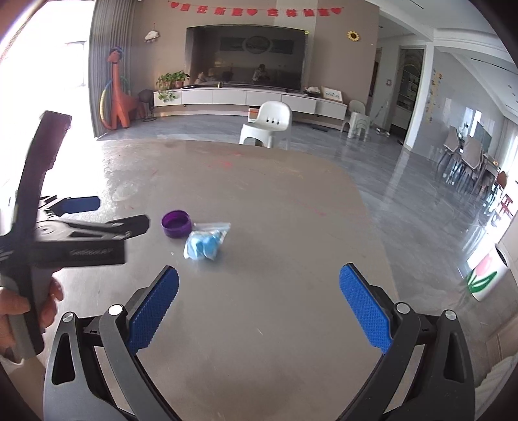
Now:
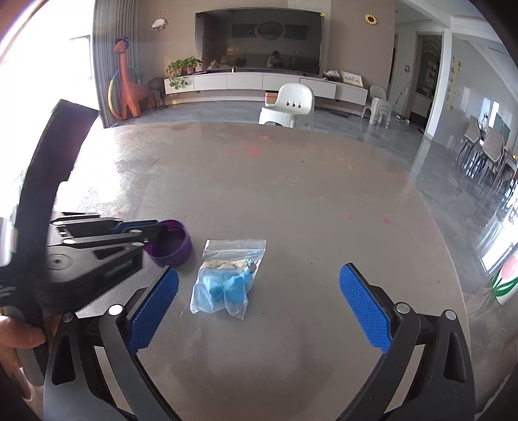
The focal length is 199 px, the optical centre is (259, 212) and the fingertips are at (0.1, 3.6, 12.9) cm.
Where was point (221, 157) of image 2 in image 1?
[205, 171]
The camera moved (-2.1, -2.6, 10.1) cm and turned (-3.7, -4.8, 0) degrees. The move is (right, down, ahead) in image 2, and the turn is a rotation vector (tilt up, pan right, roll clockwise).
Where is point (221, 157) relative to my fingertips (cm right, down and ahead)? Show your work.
In image 1: (205, 171)
Lens distortion: small
Without the rotation = (205, 171) rotated by (3.7, 4.8, 0) degrees = (222, 158)
Parallax in x = 222 − 221 = 1 px, too small to triangulate
Depth by eye ≈ 34.3 cm
Right of the camera ≈ -6.7 cm
Down from the camera ≈ -9.9 cm
From the fingertips = (right, down, depth) − fingertips = (-6.7, -9.9, 34.3) − (0.1, 3.6, 12.9) = (-6.8, -13.5, 21.4) cm
Between the fingers? no
